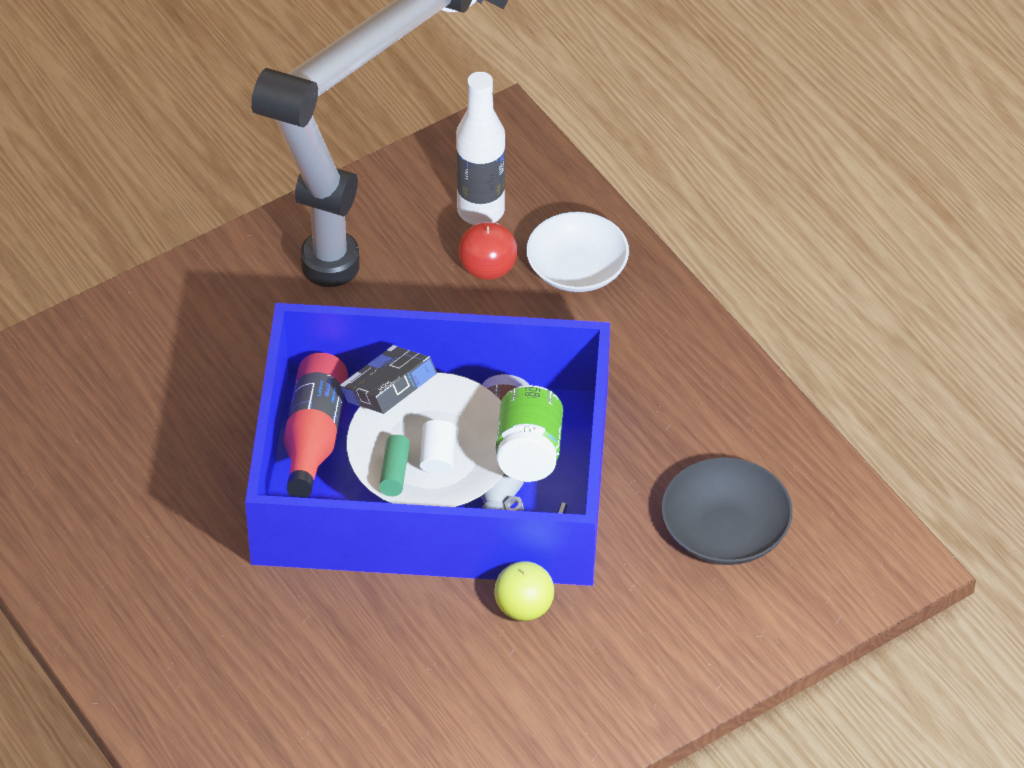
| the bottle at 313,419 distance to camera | 425 centimetres. |
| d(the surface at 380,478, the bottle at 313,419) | 11 centimetres. |
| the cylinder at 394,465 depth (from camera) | 420 centimetres. |
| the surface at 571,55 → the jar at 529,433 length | 172 centimetres. |
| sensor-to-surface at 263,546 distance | 420 centimetres. |
